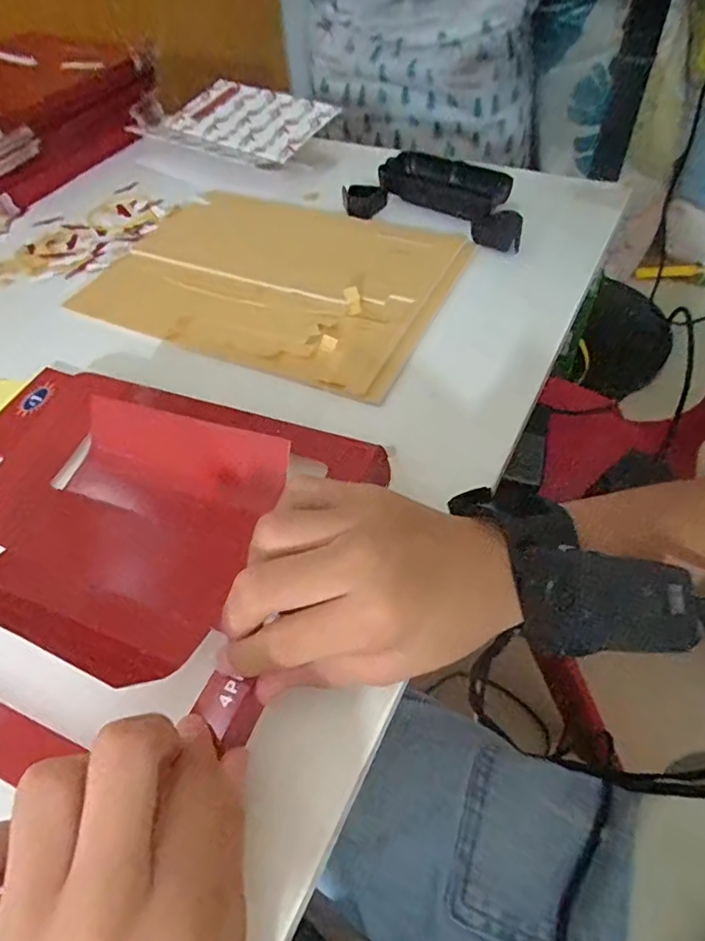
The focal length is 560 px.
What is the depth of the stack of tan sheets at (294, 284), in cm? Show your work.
Edge pixels: (67, 308), (472, 245)
Physical span ≈ 31.3 cm
Span in pixels = √((472 - 67)² + (308 - 245)²) = 410 px
Distance from the camera = focal length × physical span / span in pixels = 560 × 31.3 / 410 = 42.8 cm
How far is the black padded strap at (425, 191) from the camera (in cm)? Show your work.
Edge pixels: (342, 188), (522, 230)
Physical span ≈ 15.5 cm
Span in pixels = √((522 - 342)² + (230 - 188)²) = 185 px
Distance from the camera = focal length × physical span / span in pixels = 560 × 15.5 / 185 = 46.9 cm
